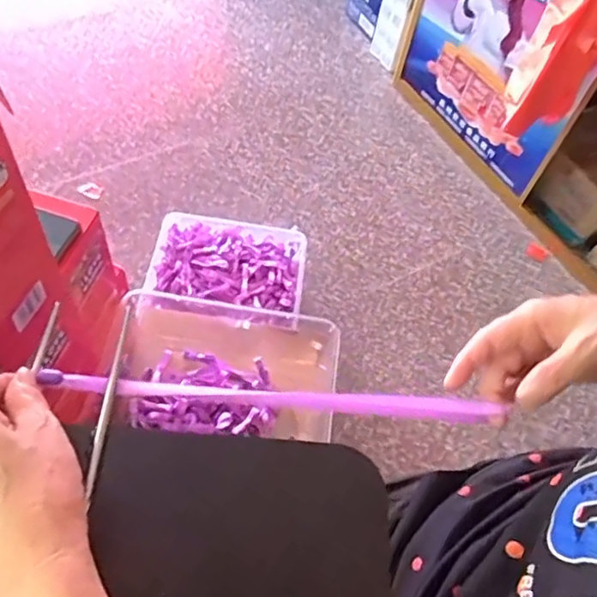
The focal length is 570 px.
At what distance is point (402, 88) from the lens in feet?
5.88

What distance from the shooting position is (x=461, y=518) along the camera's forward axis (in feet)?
1.41

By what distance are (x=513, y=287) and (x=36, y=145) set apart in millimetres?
1302

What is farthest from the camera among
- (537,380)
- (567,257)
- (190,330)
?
(567,257)

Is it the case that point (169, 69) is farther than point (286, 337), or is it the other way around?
point (169, 69)

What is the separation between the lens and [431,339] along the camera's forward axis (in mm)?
1324

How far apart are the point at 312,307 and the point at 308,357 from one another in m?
0.38

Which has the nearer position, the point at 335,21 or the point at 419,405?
the point at 419,405

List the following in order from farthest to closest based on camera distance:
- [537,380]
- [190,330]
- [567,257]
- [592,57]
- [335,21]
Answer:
[335,21] > [567,257] > [592,57] > [190,330] > [537,380]

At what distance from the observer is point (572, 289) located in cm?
147.9

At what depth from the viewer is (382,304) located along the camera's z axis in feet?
4.45

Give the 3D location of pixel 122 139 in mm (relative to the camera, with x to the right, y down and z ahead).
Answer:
(-483, -436, 1573)

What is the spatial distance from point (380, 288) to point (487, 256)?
0.33 meters

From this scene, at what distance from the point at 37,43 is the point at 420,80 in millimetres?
1217

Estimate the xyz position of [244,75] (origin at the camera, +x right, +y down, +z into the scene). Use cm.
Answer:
(-17.1, -70.2, 180.2)

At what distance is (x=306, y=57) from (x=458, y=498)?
5.605 ft

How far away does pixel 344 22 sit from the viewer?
2.04 metres

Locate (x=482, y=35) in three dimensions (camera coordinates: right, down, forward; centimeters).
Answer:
(47.2, -67.5, 147.2)

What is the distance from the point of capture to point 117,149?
1546 millimetres

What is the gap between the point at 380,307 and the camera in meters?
1.35

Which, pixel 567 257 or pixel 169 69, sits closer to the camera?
pixel 567 257

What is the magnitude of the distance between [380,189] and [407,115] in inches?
12.95

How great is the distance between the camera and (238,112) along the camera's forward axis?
1.68 metres
